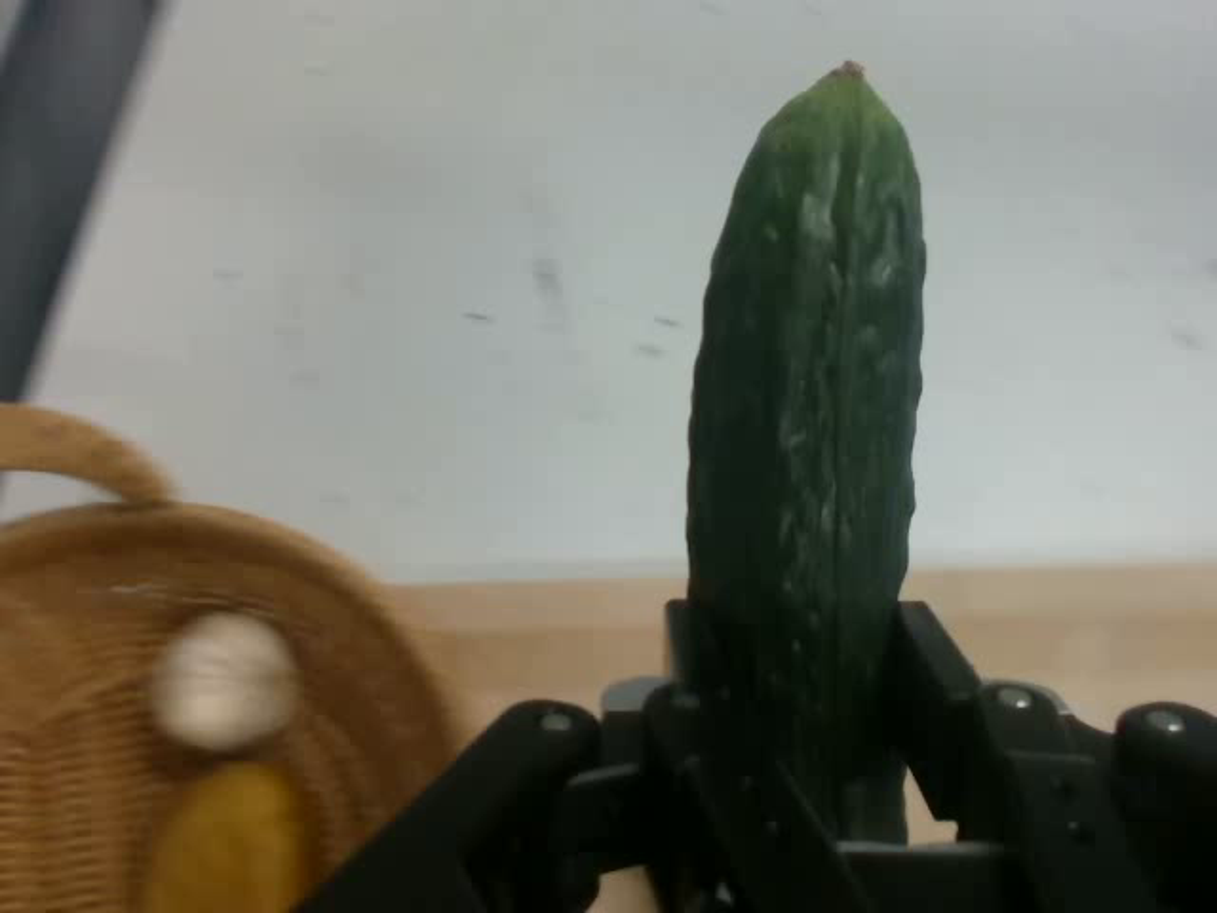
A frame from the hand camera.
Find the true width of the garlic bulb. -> approx. 1.9 inches
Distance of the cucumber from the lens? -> approx. 5.9 inches
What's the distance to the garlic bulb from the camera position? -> approx. 15.8 inches
